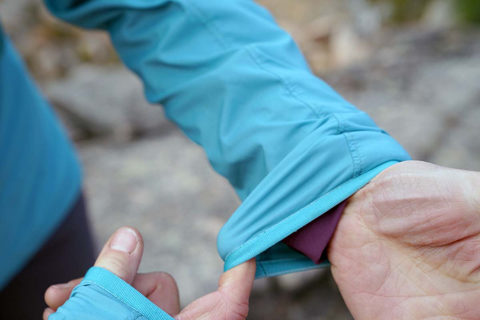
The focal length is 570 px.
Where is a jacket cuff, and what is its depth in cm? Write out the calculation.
Pixel: (273, 235)
Edges: (226, 269), (396, 160)
Size in the image = sqrt((396 - 226)^2 + (269 - 160)^2) = 202 px
Actual size: about 12.5 cm
Depth = focal length * actual size / size in the image = 570 * 12.5 / 202 = 35.3 cm
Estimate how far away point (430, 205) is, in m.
0.344
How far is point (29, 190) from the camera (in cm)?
45.0
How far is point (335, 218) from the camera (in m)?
0.364
